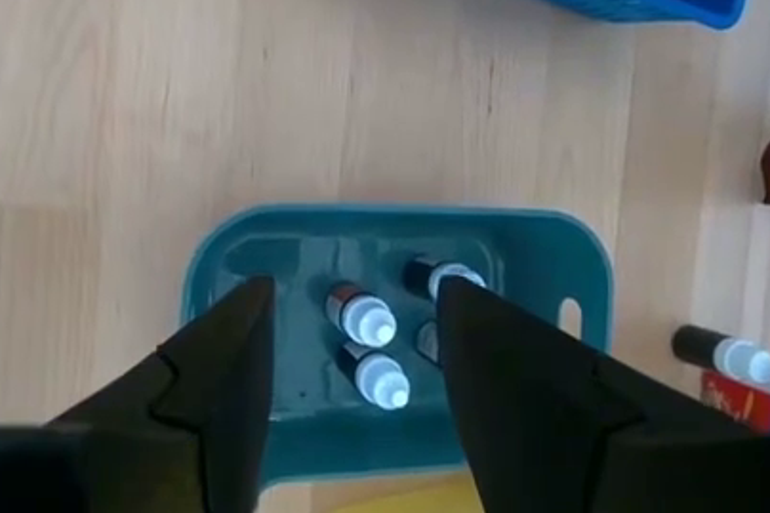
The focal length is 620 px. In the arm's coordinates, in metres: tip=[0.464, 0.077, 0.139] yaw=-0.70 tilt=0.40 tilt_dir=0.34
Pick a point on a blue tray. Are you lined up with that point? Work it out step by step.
Blue tray: at (313, 245)
Where the gripper would land: (255, 238)
Offset right in the image ~ 0.025 m
Offset up in the image ~ -0.003 m
Image right, in the arm's axes = (cos(yaw), sin(yaw)) = (cos(-0.70), sin(-0.70)) = (0.765, -0.644)
Image up, in the arm's axes = (-sin(yaw), cos(yaw)) = (0.644, 0.765)
Move = offset right * image right + offset up * image up = 0.025 * (0.765, -0.644) + (-0.003) * (0.644, 0.765) = (0.017, -0.018) m
Goal = tip + move = (0.464, 0.077) + (0.017, -0.018) = (0.481, 0.059) m
Length of the move = sqrt(0.017**2 + (-0.018)**2) = 0.025 m
Lined up (within 0.02 m)? 0.025 >= 0.02, so no
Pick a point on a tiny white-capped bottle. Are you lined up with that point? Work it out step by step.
Tiny white-capped bottle: at (424, 267)
Where the gripper would land: (255, 238)
Offset right in the image ~ 0.071 m
Offset up in the image ~ -0.012 m
Image right, in the arm's axes = (cos(yaw), sin(yaw)) = (cos(-0.70), sin(-0.70)) = (0.765, -0.644)
Image up, in the arm's axes = (-sin(yaw), cos(yaw)) = (0.644, 0.765)
Move = offset right * image right + offset up * image up = 0.071 * (0.765, -0.644) + (-0.012) * (0.644, 0.765) = (0.047, -0.055) m
Goal = tip + move = (0.464, 0.077) + (0.047, -0.055) = (0.511, 0.022) m
Length of the move = sqrt(0.047**2 + (-0.055)**2) = 0.072 m
Lined up (within 0.02 m)? 0.072 >= 0.02, so no
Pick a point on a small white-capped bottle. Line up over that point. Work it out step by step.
Small white-capped bottle: at (359, 313)
Where the gripper would land: (255, 238)
Offset right in the image ~ 0.035 m
Offset up in the image ~ -0.026 m
Image right, in the arm's axes = (cos(yaw), sin(yaw)) = (cos(-0.70), sin(-0.70)) = (0.765, -0.644)
Image up, in the arm's axes = (-sin(yaw), cos(yaw)) = (0.644, 0.765)
Move = offset right * image right + offset up * image up = 0.035 * (0.765, -0.644) + (-0.026) * (0.644, 0.765) = (0.010, -0.042) m
Goal = tip + move = (0.464, 0.077) + (0.010, -0.042) = (0.474, 0.035) m
Length of the move = sqrt(0.010**2 + (-0.042)**2) = 0.043 m
Lined up to begin with (within 0.02 m)? 0.043 >= 0.02, so no
